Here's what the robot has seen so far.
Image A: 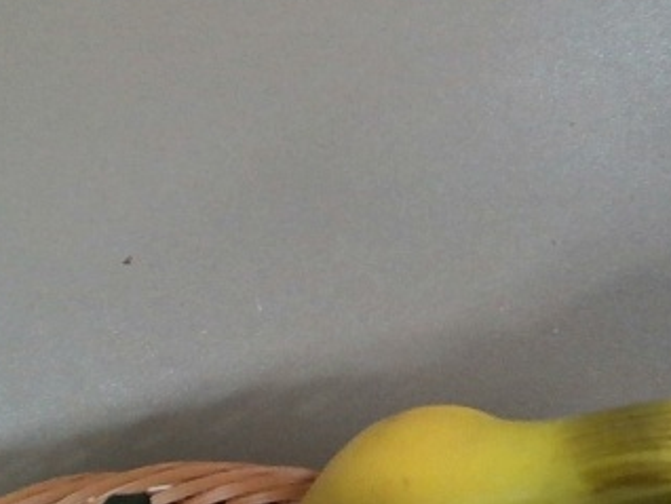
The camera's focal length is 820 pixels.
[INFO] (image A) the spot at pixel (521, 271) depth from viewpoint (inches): 9
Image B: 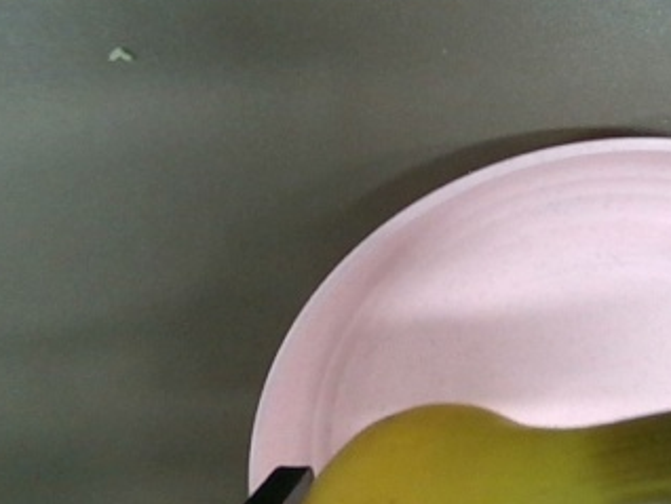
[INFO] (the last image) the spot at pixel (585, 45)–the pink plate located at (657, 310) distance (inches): 3
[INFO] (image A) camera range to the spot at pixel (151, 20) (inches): 10
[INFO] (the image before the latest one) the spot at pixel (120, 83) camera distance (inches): 10
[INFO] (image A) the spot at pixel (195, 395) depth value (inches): 10
